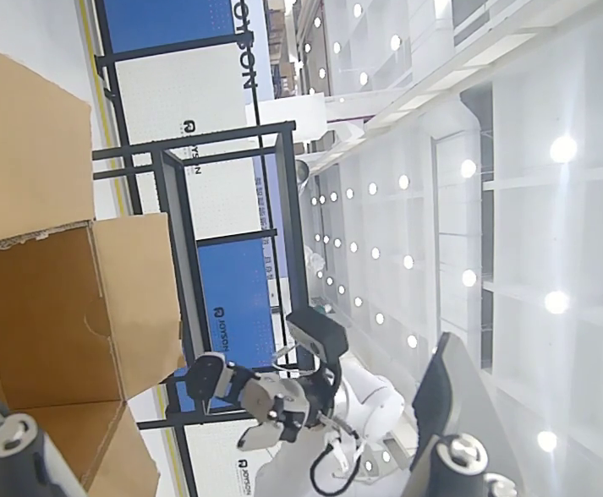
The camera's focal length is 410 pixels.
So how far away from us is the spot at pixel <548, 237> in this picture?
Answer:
Maybe 180.6 inches.
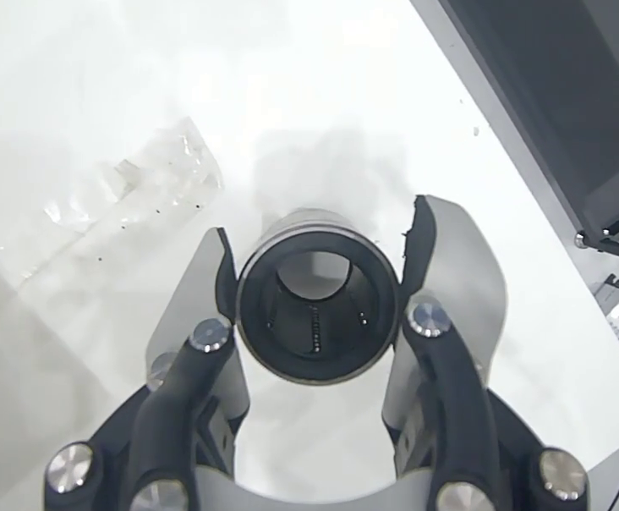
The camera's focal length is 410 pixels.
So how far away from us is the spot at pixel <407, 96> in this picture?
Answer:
Maybe 7.1 inches.
